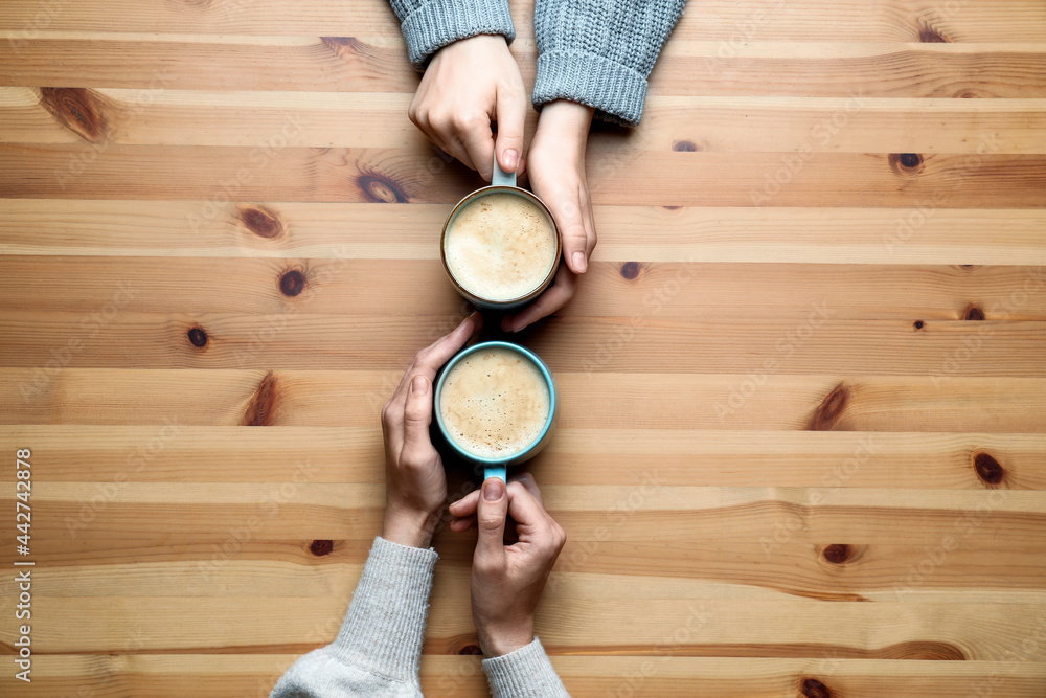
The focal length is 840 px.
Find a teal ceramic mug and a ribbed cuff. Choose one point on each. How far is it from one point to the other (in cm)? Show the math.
Teal ceramic mug: at (500, 245), depth ≈ 61.1 cm
Ribbed cuff: at (388, 611), depth ≈ 64.1 cm
Difference in the image plane ≈ 28.8 cm
Depth difference = 64.1 - 61.1 = 3.0 cm
Straight-line distance = √(difference in the image plane² + depth difference²) = √(28.8² + 3.0²) = 29.0 cm
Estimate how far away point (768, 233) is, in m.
0.687
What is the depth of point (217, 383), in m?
0.683
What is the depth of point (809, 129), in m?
0.696
